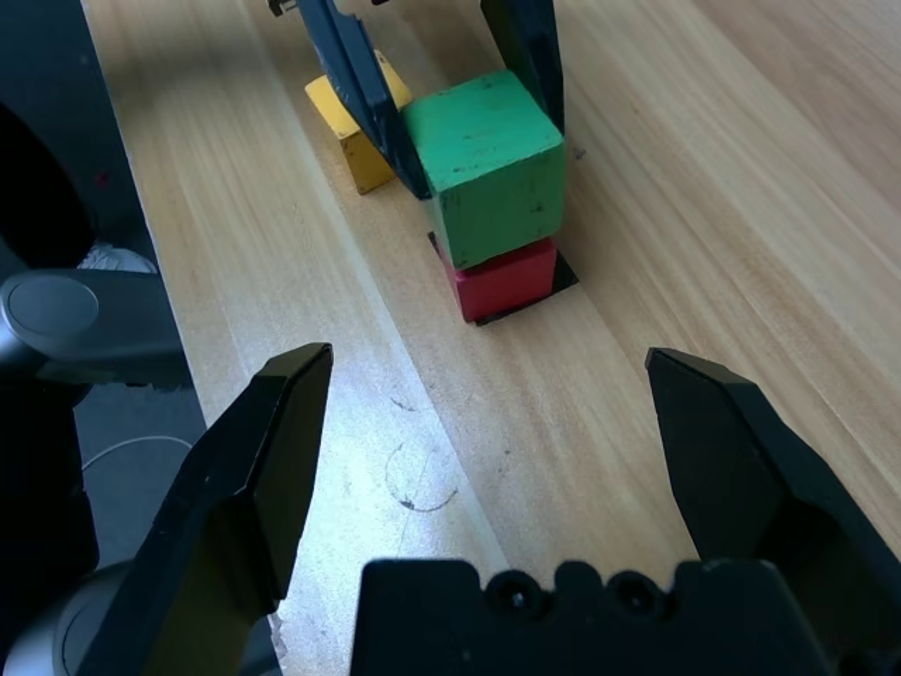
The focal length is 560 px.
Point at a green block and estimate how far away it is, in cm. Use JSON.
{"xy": [493, 154], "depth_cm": 17.1}
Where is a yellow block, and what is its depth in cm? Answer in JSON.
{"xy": [370, 169], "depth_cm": 26.8}
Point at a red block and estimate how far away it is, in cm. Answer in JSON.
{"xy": [514, 278], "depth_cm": 22.2}
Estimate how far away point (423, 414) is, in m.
0.235
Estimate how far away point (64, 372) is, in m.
0.431
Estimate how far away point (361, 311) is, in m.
0.257
